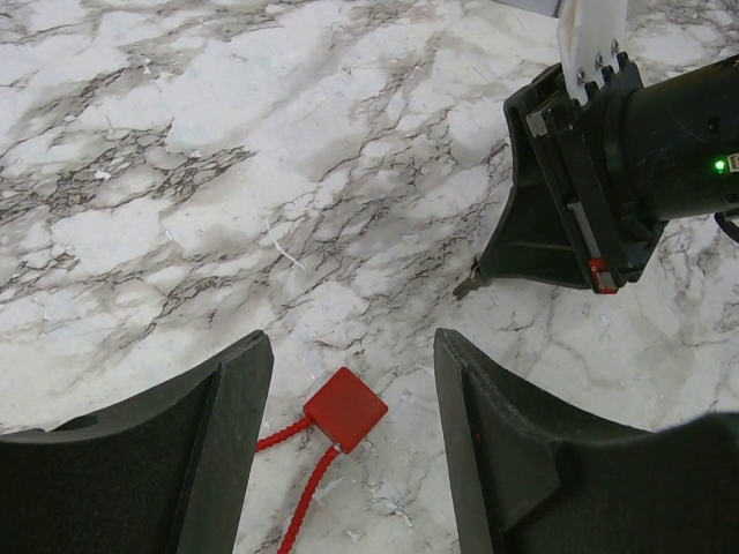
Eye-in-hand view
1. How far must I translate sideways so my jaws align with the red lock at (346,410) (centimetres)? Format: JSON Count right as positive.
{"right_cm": -0.6}
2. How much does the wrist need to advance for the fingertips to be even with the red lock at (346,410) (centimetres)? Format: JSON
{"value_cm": 1.6}
